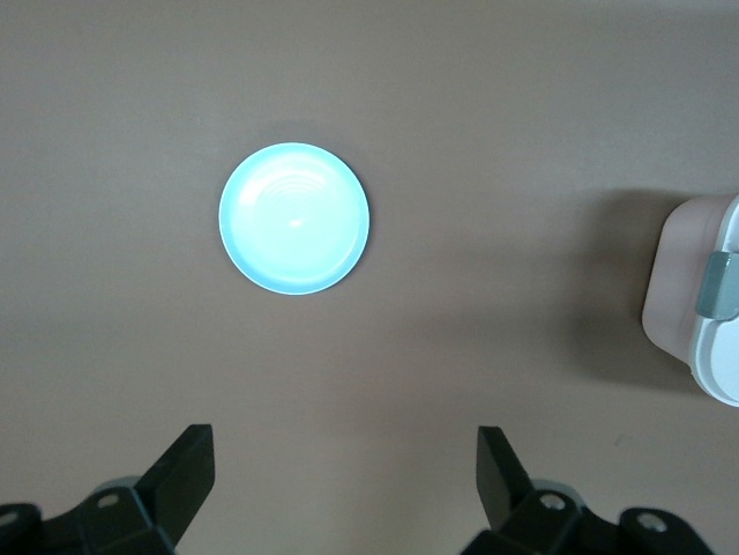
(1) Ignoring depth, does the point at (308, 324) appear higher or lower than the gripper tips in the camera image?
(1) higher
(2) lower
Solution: 1
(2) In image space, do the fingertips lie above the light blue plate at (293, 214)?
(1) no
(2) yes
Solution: 1
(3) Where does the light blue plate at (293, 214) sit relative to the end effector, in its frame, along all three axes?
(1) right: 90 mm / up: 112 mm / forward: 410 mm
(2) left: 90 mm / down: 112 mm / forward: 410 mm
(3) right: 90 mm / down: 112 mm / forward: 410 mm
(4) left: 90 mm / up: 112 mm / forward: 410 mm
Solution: 4
